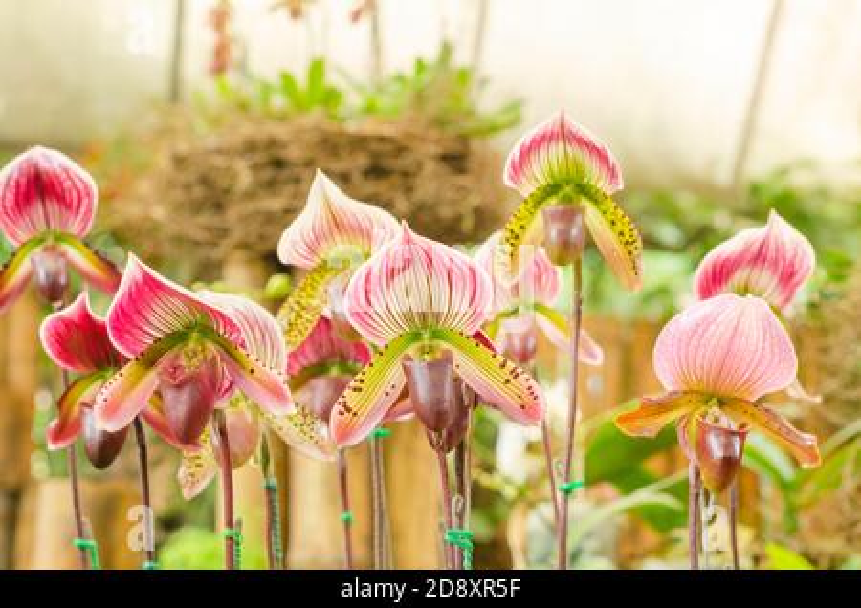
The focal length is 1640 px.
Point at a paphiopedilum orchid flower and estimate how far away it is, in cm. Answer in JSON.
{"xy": [423, 329], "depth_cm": 74.1}
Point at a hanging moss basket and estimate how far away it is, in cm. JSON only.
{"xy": [278, 182], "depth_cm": 128.2}
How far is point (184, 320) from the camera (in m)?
0.748
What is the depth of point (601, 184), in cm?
80.3
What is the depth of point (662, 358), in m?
0.742
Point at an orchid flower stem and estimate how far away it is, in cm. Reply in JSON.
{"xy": [573, 410], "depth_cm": 81.4}
